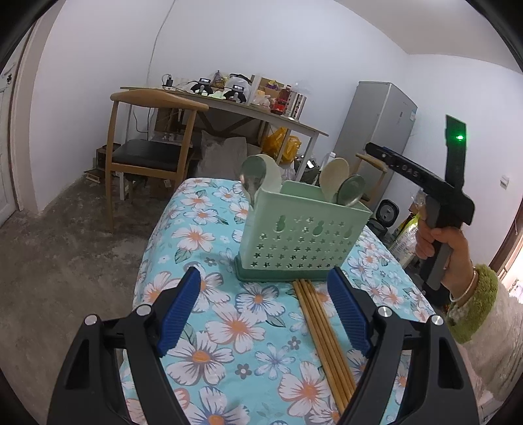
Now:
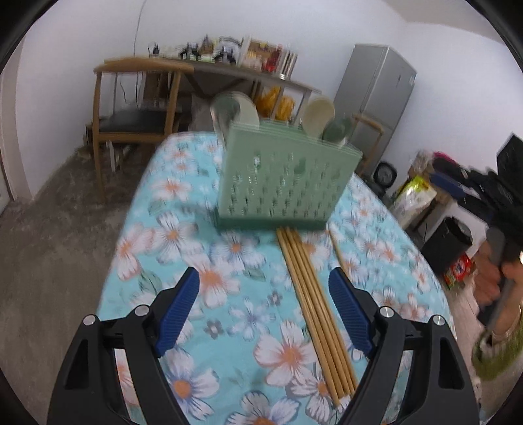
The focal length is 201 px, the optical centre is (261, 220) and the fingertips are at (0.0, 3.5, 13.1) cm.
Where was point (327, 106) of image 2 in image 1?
[343, 165]
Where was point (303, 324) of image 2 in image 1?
[319, 364]
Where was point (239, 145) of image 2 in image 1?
[267, 209]
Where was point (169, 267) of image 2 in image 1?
[198, 314]
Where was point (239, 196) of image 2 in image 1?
[262, 252]
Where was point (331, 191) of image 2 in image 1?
[343, 246]
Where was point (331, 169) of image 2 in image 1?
[345, 227]
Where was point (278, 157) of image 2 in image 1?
[299, 218]
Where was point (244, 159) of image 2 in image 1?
[270, 221]
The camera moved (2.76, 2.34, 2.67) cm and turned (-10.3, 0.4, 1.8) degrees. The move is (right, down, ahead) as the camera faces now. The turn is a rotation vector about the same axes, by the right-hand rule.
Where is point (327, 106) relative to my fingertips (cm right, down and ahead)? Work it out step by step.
In image 1: (343, 165)
Lens distortion: too large to triangulate
Depth: about 23.6 cm
Right of the camera: about 9.1 cm
Down from the camera: about -15.8 cm
Offset = (right, down, depth) - fingertips = (9.1, -15.8, 23.6) - (0.0, 3.5, 13.1) = (9.1, -19.3, 10.5) cm
Between the fingers? no
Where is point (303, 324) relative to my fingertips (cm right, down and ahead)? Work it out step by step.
In image 1: (319, 364)
Lens distortion: too large to triangulate
Depth: about 18.7 cm
Right of the camera: about 4.4 cm
Down from the camera: about 10.9 cm
Offset = (right, down, depth) - fingertips = (4.4, 10.9, 18.7) - (0.0, 3.5, 13.1) = (4.4, 7.4, 5.6) cm
Between the fingers? no
